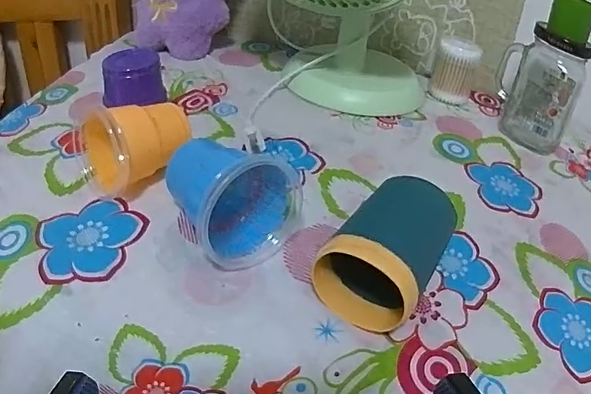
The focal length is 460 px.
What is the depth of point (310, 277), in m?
0.309
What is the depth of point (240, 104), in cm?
47.9
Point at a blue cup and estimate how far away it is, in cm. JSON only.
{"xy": [240, 201], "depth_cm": 33.7}
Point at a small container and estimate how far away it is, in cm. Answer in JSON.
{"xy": [541, 96], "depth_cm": 41.9}
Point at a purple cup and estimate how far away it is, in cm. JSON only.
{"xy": [132, 79], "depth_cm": 36.8}
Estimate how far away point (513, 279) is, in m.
0.320
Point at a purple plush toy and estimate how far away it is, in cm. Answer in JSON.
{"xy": [183, 11], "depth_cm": 52.3}
